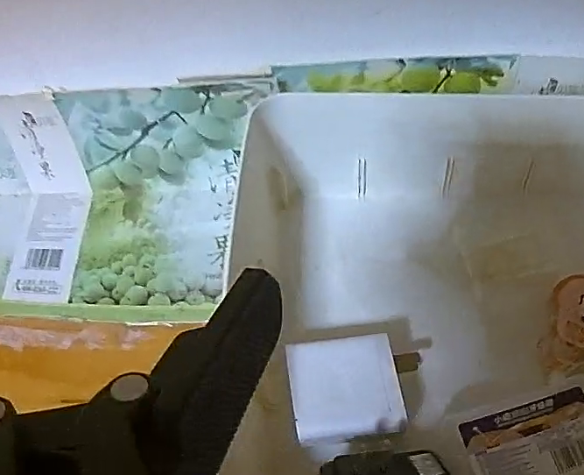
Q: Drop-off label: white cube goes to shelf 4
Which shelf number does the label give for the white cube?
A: Shelf 4
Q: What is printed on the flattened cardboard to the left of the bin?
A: It is printed with pale green round fruits on a branch, along with some Chinese characters.
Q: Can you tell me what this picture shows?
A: A black gripper finger reaches over a white plastic bin holding a white cube-like object, a printed packet and a few other items, with fruit-printed cardboard lying around it.
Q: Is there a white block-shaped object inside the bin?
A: Yes, a white block-shaped object is sitting in the bin.
Q: Quick one: depth of pixel [207, 251]? Reply in plain English.
A: About 35.6 cm from the camera.
